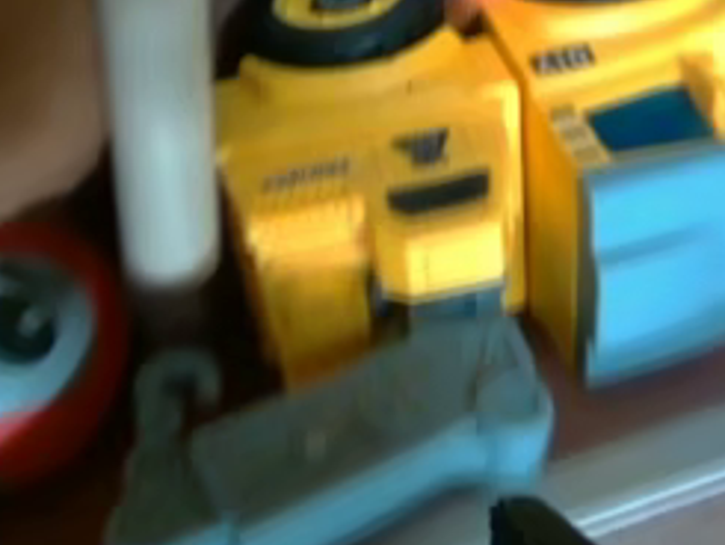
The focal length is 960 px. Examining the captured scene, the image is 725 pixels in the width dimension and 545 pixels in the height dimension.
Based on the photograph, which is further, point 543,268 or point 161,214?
point 543,268

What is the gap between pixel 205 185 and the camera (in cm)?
13.7

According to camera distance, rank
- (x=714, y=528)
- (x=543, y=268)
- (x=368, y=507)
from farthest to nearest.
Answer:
(x=714, y=528)
(x=543, y=268)
(x=368, y=507)

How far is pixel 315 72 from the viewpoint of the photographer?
0.487ft

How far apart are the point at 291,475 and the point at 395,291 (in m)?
0.031

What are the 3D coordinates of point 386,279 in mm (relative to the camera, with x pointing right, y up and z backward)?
(3, -1, -144)

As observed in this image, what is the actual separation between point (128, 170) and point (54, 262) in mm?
23

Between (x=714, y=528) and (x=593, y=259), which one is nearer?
(x=593, y=259)

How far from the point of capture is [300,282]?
142mm

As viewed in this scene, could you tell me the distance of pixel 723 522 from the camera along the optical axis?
278 millimetres

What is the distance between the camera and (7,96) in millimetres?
118

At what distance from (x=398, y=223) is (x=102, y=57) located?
0.048 metres

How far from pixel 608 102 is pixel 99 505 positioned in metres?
0.098

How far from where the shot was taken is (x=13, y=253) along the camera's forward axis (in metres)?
0.142

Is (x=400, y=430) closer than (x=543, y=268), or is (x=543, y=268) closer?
(x=400, y=430)

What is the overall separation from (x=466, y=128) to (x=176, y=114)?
4.5 cm

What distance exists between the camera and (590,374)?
0.156 metres

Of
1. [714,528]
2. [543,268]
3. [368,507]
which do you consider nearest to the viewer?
[368,507]

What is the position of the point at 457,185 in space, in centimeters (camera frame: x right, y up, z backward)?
(1.3, 1.3, -14.3)

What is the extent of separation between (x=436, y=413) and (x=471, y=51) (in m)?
0.056

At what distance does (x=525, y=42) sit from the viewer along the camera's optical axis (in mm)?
149

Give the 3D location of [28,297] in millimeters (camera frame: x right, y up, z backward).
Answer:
(-51, -4, -142)

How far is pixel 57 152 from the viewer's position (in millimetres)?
125
